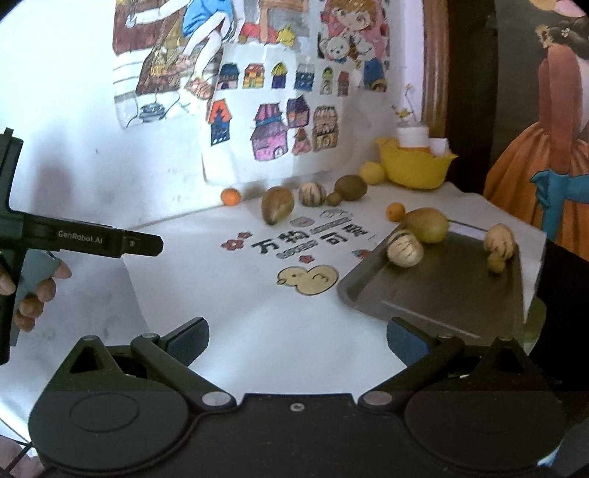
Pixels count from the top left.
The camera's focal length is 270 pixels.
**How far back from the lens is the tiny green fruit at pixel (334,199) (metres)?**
0.51 m

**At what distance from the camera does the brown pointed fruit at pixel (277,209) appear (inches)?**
17 in

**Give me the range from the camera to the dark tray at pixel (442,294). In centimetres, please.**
29 cm

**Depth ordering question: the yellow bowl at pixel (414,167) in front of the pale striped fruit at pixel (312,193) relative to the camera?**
no

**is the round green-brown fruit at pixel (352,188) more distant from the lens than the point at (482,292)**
yes

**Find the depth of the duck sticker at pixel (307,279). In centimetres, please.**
32 cm

